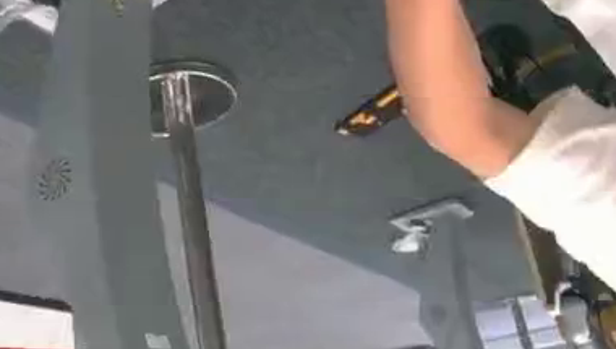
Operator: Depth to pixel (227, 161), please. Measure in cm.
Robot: 256.1
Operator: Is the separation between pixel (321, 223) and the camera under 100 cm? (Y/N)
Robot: N
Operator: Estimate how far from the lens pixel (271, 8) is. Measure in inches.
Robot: 74.3
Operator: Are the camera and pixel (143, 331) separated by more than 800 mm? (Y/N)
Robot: Y
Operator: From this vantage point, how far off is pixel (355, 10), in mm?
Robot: 1965
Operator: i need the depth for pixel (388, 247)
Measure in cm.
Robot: 376.7
